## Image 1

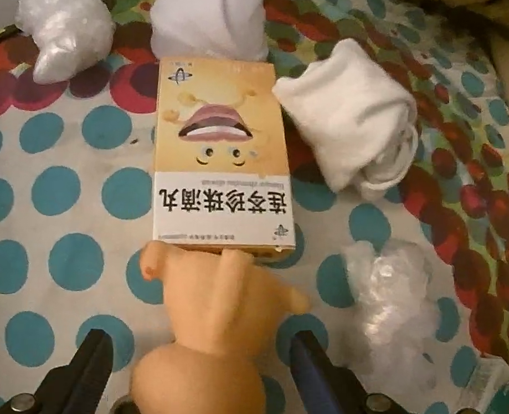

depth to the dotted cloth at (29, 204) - 0.126 m.
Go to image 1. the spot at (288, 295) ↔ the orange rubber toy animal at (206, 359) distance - 0.033 m.
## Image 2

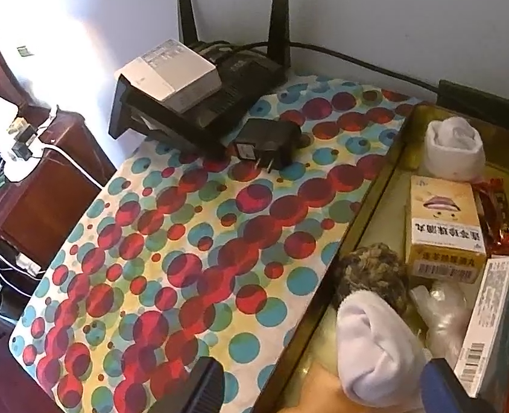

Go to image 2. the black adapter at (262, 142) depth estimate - 0.338 m.
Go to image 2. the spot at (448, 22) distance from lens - 0.292 m.
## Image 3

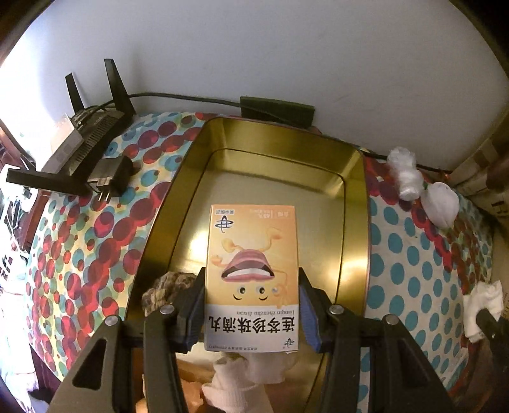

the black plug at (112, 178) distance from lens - 0.173 m.
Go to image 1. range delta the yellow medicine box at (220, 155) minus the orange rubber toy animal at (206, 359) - 0.037 m.
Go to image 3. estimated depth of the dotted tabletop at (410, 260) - 0.165 m.
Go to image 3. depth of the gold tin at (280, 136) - 0.172 m.
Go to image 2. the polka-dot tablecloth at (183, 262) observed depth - 0.314 m.
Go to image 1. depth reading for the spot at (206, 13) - 0.131 m.
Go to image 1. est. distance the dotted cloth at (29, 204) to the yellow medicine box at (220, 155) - 0.088 m.
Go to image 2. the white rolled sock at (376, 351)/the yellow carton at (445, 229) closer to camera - The white rolled sock.
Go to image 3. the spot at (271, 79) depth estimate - 0.193 m.
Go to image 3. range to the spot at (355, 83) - 0.163 m.
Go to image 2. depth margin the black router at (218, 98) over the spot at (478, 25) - 0.104 m.
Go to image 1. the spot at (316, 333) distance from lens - 0.139 m.
